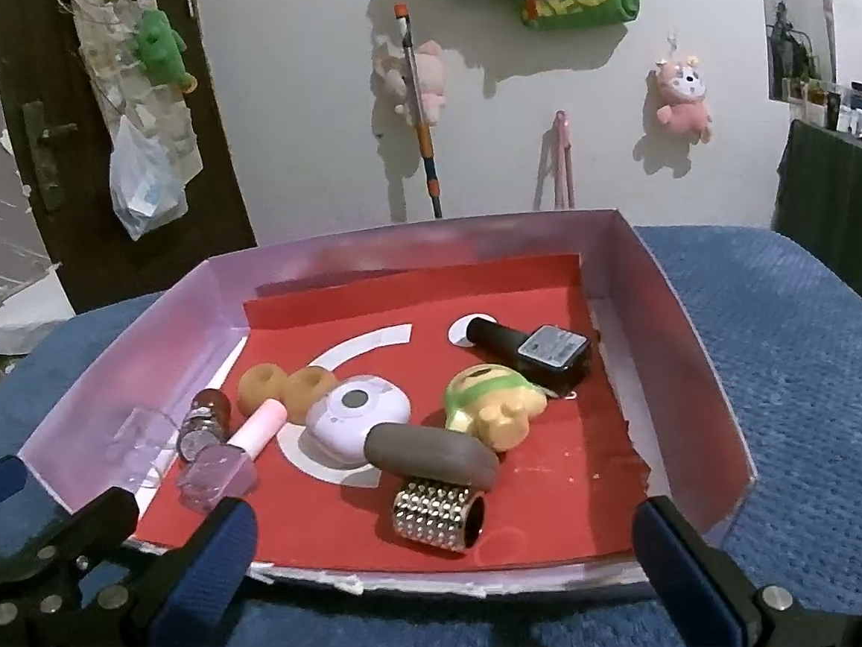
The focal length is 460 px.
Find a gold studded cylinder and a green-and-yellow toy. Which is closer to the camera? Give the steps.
Gold studded cylinder: at (439, 514), depth ≈ 16.3 cm
Green-and-yellow toy: at (495, 408), depth ≈ 19.1 cm
Depths: 16.3 < 19.1
Answer: gold studded cylinder
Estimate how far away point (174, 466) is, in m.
0.238
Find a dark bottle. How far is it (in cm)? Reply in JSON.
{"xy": [536, 346], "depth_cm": 24.1}
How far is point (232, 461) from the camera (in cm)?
20.5
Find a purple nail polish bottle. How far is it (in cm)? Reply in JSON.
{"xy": [223, 466], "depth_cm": 20.3}
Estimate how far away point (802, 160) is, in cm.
95.0
